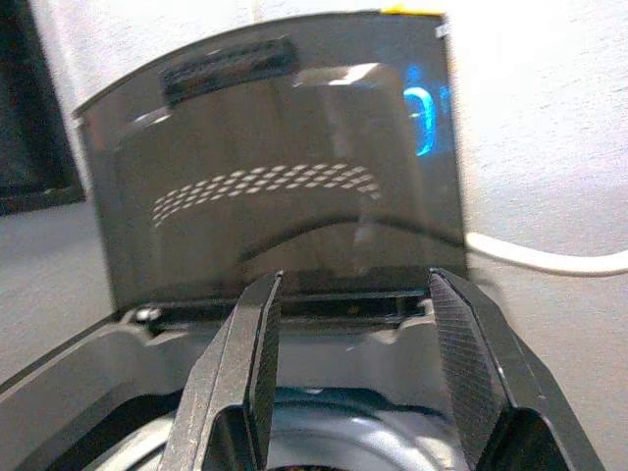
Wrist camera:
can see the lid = true
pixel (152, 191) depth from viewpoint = 469 millimeters
